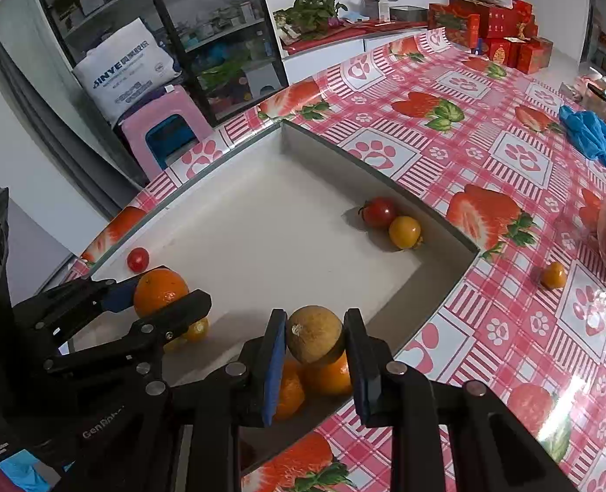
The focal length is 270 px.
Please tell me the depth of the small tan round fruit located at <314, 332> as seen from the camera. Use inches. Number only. 3.9
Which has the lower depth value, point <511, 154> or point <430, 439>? point <430, 439>
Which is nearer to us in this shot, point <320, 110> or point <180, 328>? point <180, 328>
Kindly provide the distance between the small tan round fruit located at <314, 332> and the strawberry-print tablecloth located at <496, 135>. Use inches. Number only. 12.0
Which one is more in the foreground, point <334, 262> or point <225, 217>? point <334, 262>
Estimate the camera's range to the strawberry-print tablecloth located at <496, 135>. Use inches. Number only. 9.2
